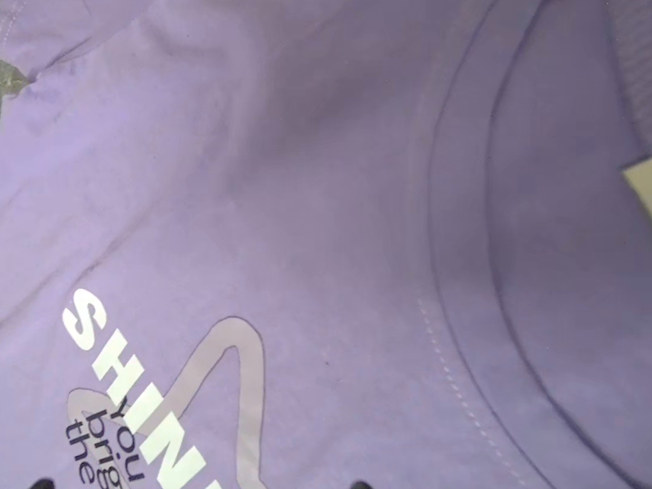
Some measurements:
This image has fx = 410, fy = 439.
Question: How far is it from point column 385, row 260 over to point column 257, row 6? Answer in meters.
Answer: About 0.107 meters.

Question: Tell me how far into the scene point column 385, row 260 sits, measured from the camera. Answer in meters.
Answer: About 0.155 meters.

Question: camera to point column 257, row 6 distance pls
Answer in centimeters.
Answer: About 16.7 centimeters.

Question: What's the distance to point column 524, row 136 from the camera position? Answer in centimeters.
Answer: About 14.4 centimeters.

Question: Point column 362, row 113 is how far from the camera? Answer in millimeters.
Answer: About 156 millimeters.

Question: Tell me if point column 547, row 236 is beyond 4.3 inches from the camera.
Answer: Yep.

